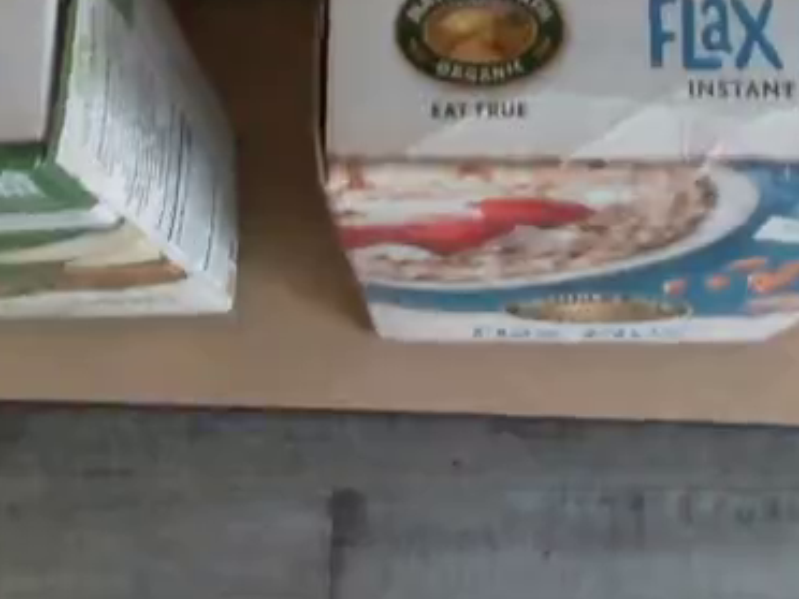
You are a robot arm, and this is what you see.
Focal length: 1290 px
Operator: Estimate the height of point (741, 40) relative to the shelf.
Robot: 8.1 inches
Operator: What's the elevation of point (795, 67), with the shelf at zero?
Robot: 8.1 inches
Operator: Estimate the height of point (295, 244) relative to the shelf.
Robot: 0.0 inches
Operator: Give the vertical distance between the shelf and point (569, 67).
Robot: 8.1 inches
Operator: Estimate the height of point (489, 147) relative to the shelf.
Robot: 8.1 inches
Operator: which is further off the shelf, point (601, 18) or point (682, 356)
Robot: point (601, 18)
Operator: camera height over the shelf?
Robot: 16.6 inches
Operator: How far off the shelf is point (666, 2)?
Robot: 8.1 inches
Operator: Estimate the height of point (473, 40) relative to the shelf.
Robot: 8.0 inches
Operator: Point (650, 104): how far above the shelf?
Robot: 8.1 inches
